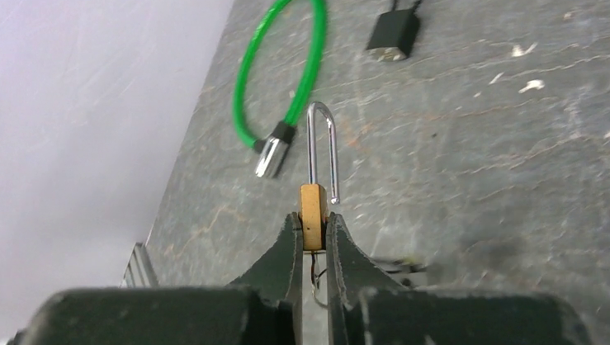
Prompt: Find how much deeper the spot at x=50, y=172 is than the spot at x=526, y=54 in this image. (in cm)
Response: 46.0 cm.

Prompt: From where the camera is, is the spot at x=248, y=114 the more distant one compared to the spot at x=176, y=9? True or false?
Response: False.

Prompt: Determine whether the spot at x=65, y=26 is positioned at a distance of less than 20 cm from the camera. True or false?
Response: False.

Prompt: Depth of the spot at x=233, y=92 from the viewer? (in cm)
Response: 53.9 cm.

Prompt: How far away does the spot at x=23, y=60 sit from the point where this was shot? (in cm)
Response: 59.9 cm.

